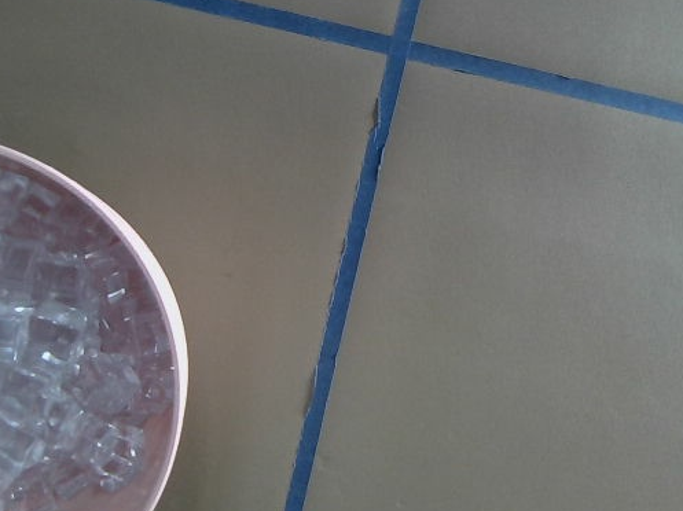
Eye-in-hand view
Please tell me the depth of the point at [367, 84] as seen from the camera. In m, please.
Approx. 0.340 metres
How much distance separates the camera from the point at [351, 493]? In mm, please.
Approx. 358 millimetres
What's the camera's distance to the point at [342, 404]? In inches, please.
Approx. 13.9 inches
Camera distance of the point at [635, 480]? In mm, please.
Approx. 354 millimetres
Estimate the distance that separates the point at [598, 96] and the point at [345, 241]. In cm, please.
Approx. 15.7 centimetres
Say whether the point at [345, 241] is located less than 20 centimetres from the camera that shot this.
No
